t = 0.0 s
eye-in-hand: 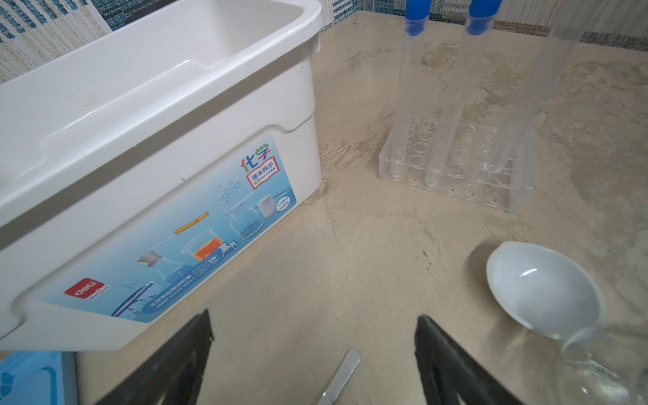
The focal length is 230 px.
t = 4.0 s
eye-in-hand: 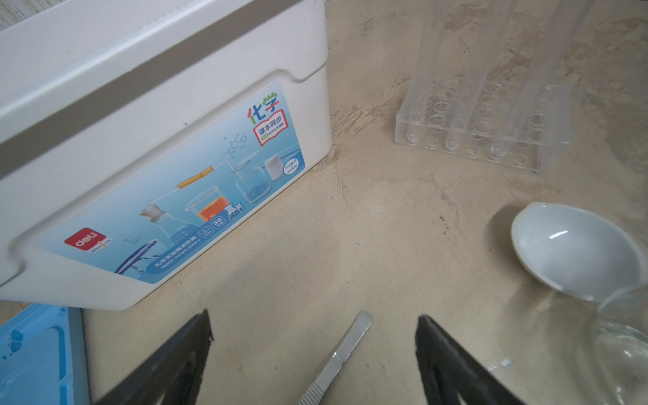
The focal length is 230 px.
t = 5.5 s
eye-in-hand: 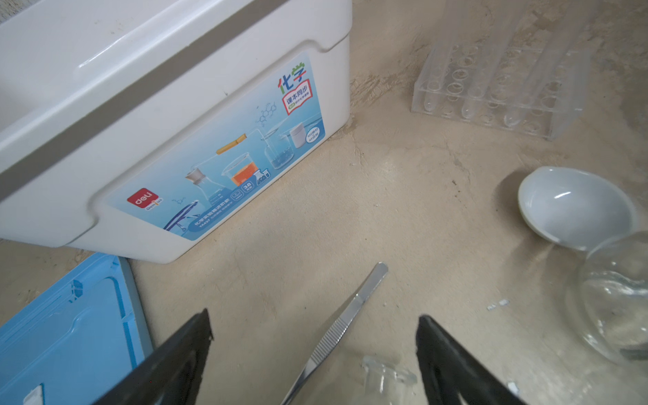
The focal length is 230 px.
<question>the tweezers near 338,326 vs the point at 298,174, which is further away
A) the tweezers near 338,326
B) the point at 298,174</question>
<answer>B) the point at 298,174</answer>
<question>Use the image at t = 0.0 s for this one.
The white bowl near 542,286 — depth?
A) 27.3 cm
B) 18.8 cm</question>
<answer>B) 18.8 cm</answer>
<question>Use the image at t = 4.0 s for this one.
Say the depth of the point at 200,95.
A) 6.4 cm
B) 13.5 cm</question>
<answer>B) 13.5 cm</answer>
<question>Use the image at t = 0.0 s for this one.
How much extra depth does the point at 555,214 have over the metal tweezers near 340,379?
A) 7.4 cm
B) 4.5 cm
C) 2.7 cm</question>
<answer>B) 4.5 cm</answer>
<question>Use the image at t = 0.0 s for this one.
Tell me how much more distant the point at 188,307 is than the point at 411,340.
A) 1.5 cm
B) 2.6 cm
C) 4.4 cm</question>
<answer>C) 4.4 cm</answer>
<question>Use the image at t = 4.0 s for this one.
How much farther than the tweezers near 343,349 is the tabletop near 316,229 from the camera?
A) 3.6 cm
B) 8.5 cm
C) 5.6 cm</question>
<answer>C) 5.6 cm</answer>
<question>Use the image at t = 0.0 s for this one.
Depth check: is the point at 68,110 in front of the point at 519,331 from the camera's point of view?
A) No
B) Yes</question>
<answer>A) No</answer>
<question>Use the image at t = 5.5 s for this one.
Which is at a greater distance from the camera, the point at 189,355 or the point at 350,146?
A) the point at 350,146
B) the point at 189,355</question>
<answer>A) the point at 350,146</answer>
